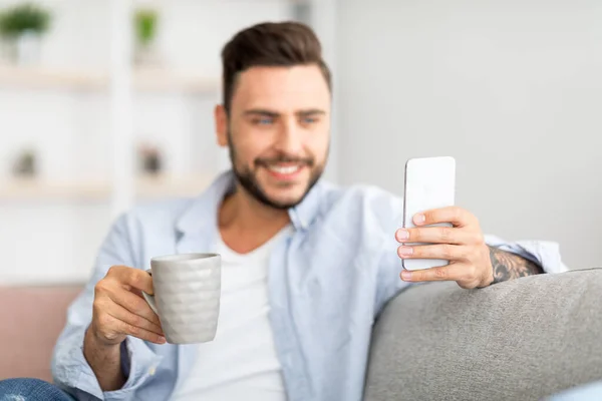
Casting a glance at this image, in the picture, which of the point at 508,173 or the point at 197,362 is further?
the point at 508,173

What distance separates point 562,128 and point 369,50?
1427 mm

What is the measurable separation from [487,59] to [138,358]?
1.70 m

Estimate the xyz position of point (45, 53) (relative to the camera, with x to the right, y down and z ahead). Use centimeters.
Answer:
(-134, -77, 387)

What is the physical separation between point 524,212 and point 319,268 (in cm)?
112

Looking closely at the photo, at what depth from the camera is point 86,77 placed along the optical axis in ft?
12.1

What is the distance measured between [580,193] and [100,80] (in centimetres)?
248

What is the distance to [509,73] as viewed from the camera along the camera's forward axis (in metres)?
2.39

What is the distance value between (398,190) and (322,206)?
1.47 m

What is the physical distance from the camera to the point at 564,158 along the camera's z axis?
7.10 ft

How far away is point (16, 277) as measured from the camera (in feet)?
12.6

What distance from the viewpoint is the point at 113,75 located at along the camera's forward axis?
12.1 feet

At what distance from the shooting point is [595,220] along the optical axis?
81.3 inches

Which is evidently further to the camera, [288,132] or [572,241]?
[572,241]

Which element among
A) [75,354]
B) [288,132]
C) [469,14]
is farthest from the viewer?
[469,14]

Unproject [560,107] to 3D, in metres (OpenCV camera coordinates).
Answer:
(0.77, -0.27, 2.18)

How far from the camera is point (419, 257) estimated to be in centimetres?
103

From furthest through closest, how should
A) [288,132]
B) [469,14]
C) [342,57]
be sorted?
[342,57], [469,14], [288,132]

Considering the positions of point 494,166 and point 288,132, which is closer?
point 288,132

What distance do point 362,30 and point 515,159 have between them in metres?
1.41

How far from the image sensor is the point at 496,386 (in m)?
1.00

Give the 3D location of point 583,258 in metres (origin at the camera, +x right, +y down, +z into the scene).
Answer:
(0.80, 0.16, 2.08)

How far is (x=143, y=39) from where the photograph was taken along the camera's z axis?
3.78 meters
